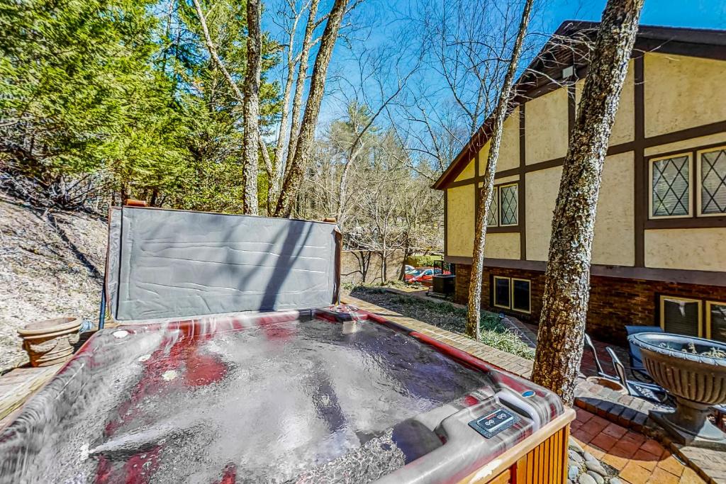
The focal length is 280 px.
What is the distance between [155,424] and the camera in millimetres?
2023

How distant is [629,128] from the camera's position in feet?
17.5

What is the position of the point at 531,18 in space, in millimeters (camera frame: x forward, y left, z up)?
(4871, -2880, 3832)

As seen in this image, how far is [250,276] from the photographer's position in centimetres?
355

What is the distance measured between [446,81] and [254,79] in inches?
153

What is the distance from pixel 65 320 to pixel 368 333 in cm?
330

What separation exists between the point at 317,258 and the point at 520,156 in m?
6.02

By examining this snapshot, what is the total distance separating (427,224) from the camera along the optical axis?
15945 mm

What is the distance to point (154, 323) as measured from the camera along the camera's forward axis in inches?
114

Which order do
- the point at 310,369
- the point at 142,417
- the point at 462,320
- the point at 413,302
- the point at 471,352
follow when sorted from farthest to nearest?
the point at 413,302 > the point at 462,320 > the point at 471,352 > the point at 310,369 > the point at 142,417

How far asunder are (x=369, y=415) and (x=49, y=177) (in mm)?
9442

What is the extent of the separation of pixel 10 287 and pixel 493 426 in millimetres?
7042

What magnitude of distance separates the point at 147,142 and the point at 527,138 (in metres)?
8.94

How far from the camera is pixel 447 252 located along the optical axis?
917 centimetres

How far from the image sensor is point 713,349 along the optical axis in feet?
8.09

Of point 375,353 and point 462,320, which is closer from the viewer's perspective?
point 375,353

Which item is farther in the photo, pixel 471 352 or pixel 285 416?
pixel 471 352

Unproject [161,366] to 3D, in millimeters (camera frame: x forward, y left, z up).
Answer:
(2633, 1865, -1154)

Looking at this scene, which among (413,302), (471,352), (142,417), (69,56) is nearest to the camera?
(142,417)

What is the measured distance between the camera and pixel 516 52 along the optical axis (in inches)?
191

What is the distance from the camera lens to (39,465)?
56.5 inches

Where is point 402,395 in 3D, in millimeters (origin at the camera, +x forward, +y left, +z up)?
(2307, -319, -1246)

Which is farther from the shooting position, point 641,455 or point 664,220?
point 664,220
